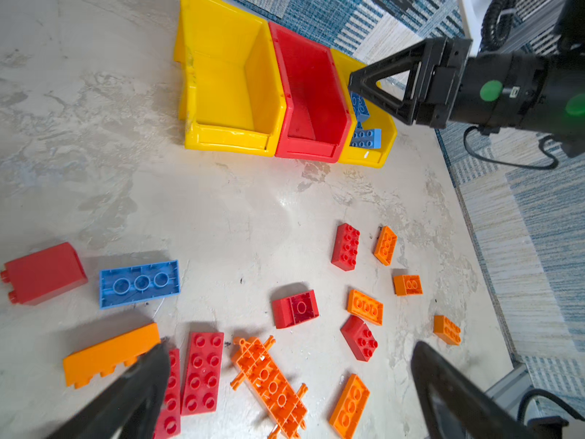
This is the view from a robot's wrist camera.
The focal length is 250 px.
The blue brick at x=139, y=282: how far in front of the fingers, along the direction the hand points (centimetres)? 11.8
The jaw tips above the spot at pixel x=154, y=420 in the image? yes
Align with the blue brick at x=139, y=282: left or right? left
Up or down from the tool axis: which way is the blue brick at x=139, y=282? down
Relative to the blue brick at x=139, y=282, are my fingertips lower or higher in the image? lower
